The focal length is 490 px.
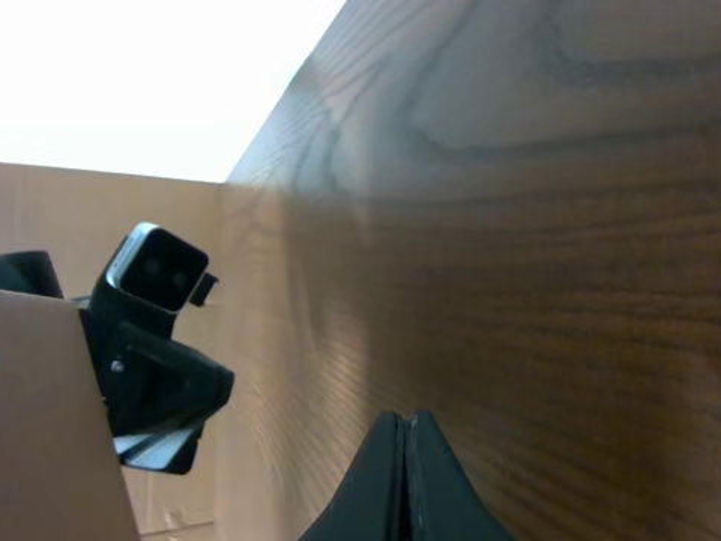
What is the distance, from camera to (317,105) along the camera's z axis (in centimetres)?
34.5

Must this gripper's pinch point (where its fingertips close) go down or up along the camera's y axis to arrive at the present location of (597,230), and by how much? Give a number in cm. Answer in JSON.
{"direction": "up", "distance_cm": 4.4}

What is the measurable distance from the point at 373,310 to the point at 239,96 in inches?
13.38

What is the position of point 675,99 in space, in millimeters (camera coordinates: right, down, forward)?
(68, -37, 99)

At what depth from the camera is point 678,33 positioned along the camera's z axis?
0.322 ft

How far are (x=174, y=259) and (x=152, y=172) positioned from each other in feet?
1.965

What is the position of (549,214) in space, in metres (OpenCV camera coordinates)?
(0.053, -0.016, 0.134)

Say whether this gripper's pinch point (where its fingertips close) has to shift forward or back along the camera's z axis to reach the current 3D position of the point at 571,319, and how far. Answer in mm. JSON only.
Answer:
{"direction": "forward", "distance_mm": 31}

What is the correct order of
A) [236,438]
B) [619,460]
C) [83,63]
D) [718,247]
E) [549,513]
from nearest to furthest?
[718,247] < [619,460] < [549,513] < [83,63] < [236,438]

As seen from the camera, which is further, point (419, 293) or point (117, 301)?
point (117, 301)

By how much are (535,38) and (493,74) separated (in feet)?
0.067

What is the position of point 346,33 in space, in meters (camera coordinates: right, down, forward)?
(-0.008, -0.143, 0.294)

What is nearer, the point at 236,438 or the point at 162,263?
the point at 162,263

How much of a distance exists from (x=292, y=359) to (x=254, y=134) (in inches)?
12.40

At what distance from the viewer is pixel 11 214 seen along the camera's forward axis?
2.577 feet

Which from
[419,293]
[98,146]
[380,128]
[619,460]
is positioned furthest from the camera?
[98,146]

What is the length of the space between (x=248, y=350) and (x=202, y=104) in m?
0.279

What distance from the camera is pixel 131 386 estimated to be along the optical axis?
0.249 meters

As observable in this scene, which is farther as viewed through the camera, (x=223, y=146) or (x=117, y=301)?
(x=223, y=146)

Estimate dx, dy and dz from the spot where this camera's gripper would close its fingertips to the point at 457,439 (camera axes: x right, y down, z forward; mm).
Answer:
(27, 27, 80)

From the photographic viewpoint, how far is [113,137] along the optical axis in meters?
0.675

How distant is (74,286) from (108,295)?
607 millimetres

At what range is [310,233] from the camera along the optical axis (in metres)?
0.358

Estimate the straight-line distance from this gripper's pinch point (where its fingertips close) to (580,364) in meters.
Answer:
0.057

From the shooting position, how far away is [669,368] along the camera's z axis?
0.325 feet

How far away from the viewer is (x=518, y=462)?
143 mm

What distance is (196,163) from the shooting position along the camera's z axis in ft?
2.505
